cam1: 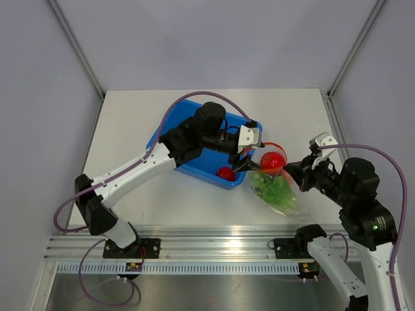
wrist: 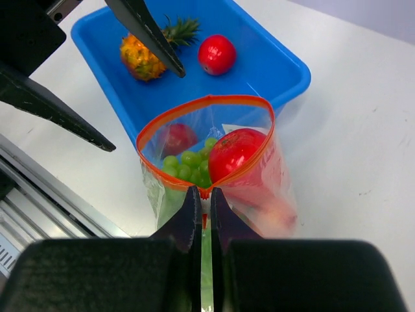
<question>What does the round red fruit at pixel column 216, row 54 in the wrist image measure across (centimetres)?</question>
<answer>7.7</answer>
